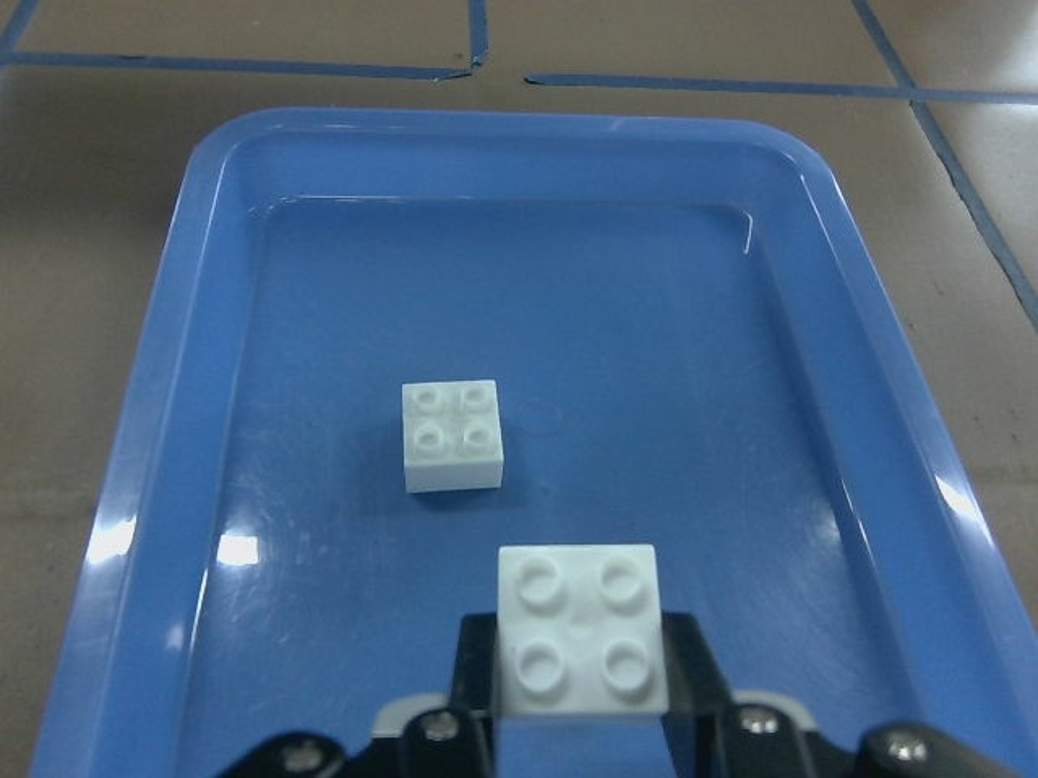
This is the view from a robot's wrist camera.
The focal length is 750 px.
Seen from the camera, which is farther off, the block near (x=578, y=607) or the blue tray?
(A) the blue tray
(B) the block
(A)

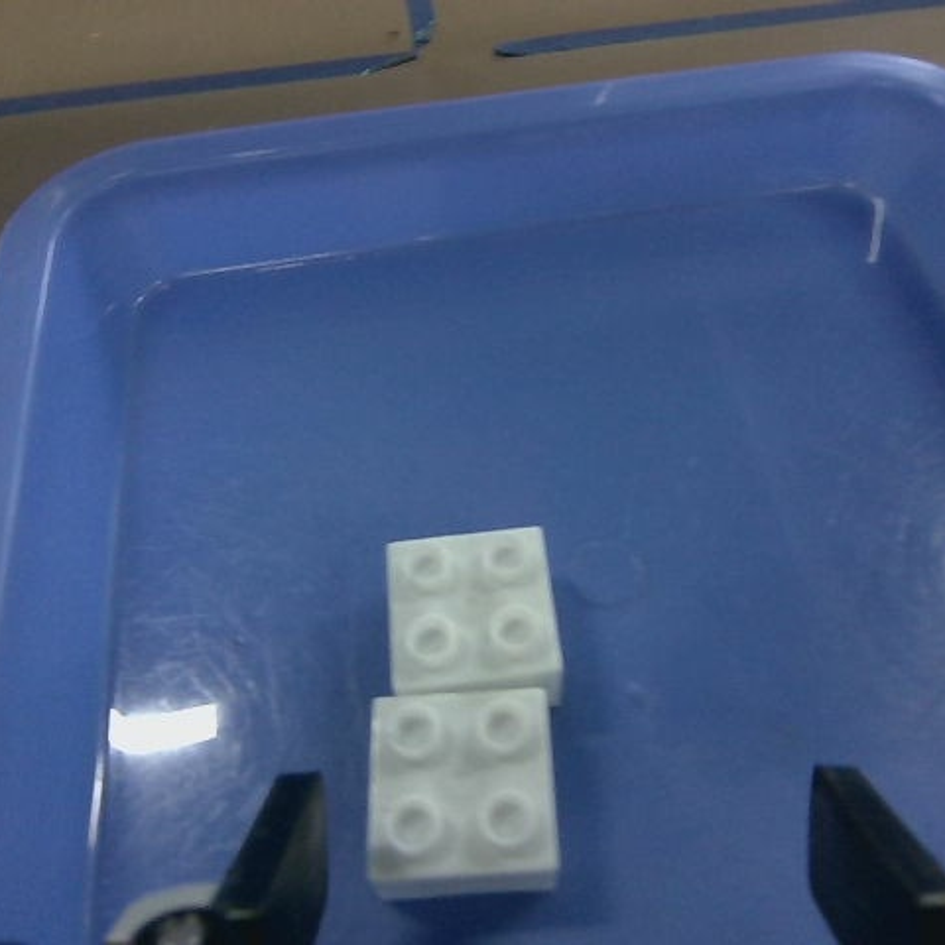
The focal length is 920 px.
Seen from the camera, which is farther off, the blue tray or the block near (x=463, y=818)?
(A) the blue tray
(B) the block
(A)

